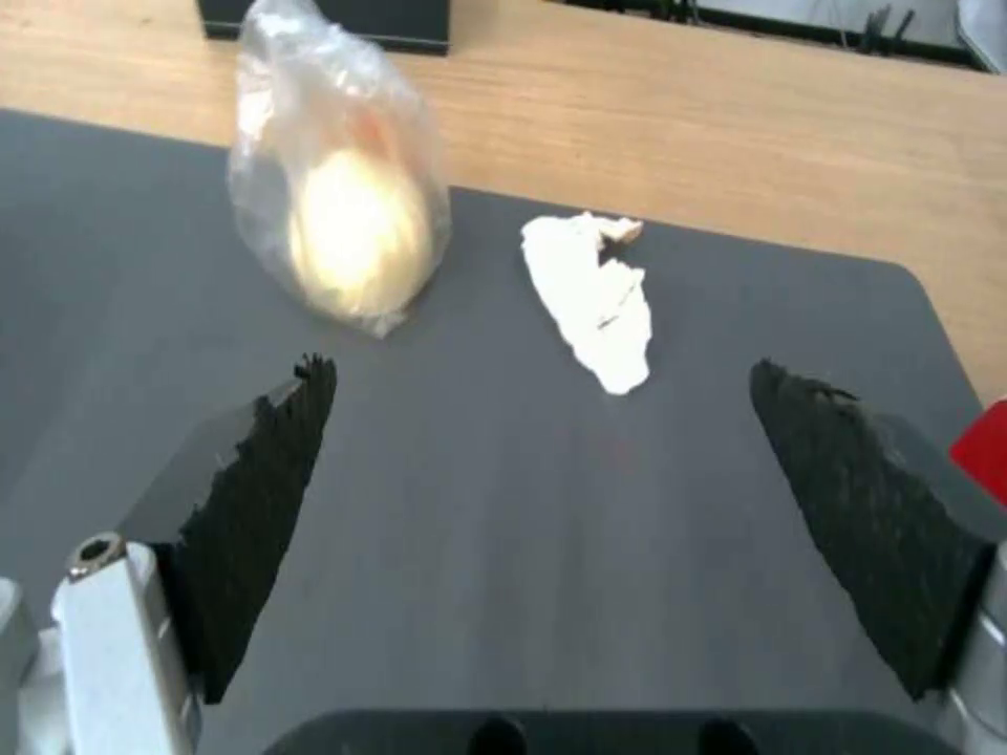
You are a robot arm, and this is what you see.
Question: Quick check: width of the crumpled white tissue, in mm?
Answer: Somewhere near 53 mm.

